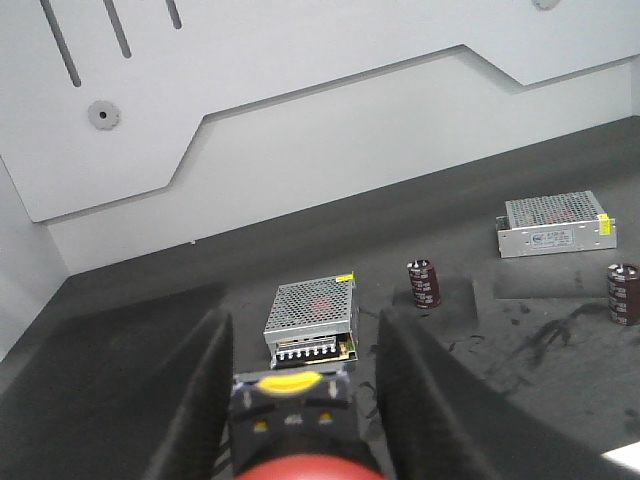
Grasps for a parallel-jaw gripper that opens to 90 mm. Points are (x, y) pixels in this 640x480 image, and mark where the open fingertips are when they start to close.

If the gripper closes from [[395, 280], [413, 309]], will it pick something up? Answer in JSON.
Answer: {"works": false, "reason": "slips"}

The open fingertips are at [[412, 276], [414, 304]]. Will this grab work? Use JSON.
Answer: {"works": true}

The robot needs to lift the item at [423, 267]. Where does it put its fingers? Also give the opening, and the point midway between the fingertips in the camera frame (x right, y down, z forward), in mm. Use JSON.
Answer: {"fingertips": [[394, 294], [455, 280]], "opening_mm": 72, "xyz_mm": [139, 77, 578]}

